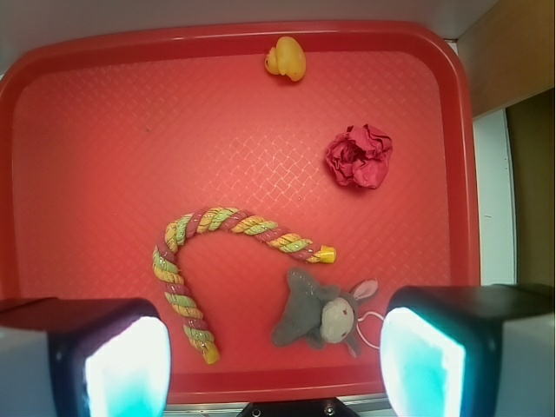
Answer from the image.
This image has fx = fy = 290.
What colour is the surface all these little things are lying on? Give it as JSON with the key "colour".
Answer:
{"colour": "red"}
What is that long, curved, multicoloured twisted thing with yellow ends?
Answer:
A twisted piece of rope
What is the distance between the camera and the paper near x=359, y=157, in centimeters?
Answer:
20 centimeters
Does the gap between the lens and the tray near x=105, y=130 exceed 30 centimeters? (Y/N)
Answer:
N
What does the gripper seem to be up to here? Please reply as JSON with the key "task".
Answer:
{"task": "picking up or sorting small objects in a tray"}
